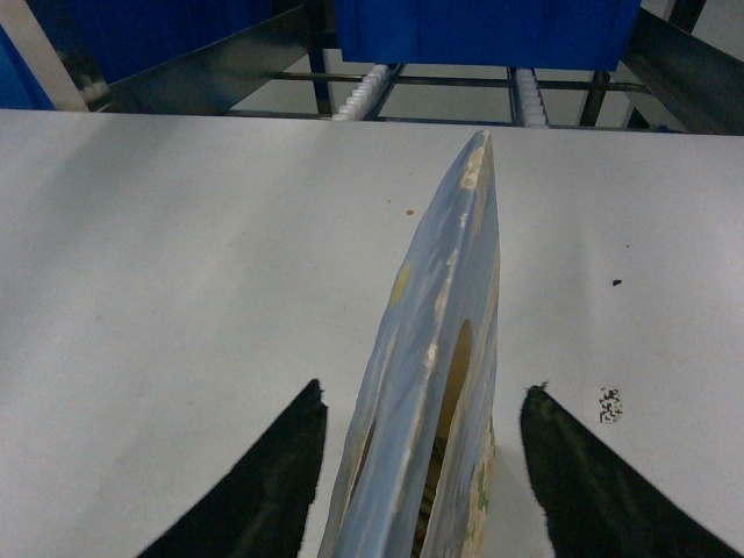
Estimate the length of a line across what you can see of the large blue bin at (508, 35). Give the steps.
Physical size ≈ 43.4 cm
Edge pixels: (338, 35), (629, 35)
Size in pixels = 629 - 338 = 291 px
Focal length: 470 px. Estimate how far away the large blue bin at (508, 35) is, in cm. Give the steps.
Depth = focal length × physical size / size in pixels = 470 × 43.4 / 291 = 70.1 cm
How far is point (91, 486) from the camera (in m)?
0.206
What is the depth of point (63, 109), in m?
0.439
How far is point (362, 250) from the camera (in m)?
0.289
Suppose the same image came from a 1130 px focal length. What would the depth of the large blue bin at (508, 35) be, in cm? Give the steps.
Depth = focal length × physical size / size in pixels = 1130 × 43.4 / 291 = 168.5 cm
